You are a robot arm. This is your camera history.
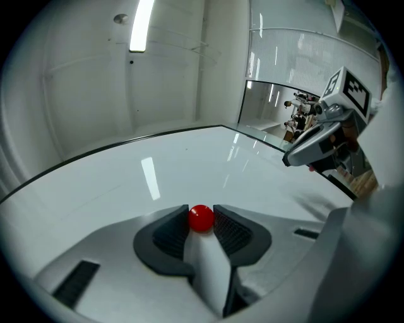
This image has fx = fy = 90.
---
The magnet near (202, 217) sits 3.8 inches from the camera.
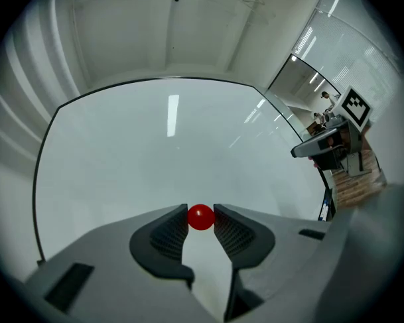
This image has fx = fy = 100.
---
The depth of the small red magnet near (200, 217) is 4.0 inches.
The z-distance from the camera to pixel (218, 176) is 9.0 inches.
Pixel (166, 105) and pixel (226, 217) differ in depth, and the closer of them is pixel (226, 217).
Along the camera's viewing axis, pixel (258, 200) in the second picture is 9.0 inches out.
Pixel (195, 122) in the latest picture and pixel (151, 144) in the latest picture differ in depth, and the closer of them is pixel (151, 144) in the latest picture.
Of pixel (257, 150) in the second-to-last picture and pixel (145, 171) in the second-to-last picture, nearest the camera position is pixel (145, 171) in the second-to-last picture.
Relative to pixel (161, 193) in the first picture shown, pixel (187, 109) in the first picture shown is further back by 89.1 inches.
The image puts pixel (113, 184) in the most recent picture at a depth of 6.4 inches.
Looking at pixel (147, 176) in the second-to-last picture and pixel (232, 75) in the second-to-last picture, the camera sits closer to pixel (147, 176) in the second-to-last picture.
